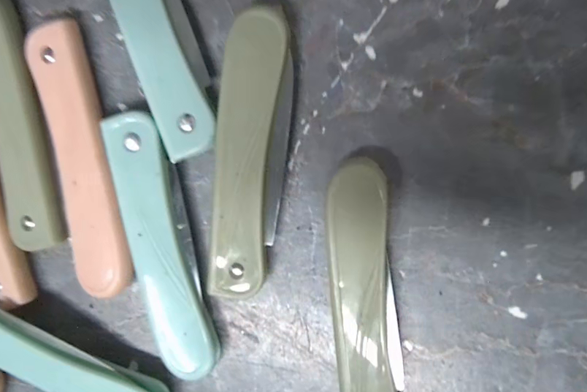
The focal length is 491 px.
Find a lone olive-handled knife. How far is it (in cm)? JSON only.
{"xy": [360, 307], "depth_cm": 18.2}
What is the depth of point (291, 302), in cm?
18.8
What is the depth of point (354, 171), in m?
0.180
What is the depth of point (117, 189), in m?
0.189
